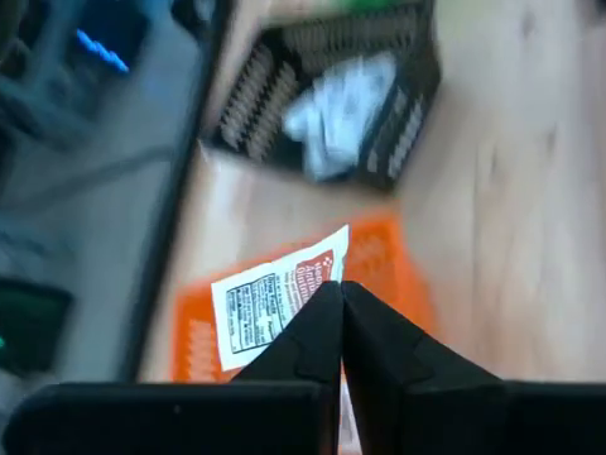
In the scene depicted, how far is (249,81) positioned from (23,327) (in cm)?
168.9

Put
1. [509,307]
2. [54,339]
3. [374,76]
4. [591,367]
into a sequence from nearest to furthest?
1. [591,367]
2. [509,307]
3. [374,76]
4. [54,339]

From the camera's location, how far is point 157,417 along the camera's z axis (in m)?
0.04

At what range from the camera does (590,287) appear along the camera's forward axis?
0.17m

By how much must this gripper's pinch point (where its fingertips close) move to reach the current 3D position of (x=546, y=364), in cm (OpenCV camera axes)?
(9.2, 3.8, 6.0)

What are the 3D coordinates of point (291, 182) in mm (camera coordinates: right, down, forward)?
(-9, -35, 317)

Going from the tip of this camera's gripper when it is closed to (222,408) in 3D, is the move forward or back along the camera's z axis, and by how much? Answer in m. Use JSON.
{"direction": "back", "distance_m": 0.074}

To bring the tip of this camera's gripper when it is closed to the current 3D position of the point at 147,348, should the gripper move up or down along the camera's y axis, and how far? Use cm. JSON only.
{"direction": "down", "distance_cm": 8.8}

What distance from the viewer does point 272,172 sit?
1.104ft

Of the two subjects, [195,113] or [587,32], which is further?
[195,113]

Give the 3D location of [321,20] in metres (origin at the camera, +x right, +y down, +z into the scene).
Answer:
(0.012, -0.137, 0.272)

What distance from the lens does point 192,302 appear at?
0.25 m

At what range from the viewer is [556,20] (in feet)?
0.72

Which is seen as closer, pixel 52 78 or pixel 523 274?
pixel 523 274

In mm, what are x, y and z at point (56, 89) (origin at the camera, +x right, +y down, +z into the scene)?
(-1469, -823, 2423)

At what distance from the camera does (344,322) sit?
0.278 ft

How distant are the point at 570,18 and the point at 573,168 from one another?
8.9 centimetres

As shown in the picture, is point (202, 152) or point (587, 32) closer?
point (587, 32)

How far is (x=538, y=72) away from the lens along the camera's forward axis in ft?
0.71

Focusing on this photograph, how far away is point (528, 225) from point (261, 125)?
0.710 feet

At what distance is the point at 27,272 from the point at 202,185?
1.73 metres

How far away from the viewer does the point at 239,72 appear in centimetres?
31.9

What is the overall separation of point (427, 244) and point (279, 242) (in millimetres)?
116

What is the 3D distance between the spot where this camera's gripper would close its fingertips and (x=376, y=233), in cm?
7.8

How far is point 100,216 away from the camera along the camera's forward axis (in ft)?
5.88

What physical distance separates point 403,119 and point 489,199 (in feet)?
0.21

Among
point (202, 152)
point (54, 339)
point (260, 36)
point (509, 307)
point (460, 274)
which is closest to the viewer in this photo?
point (509, 307)
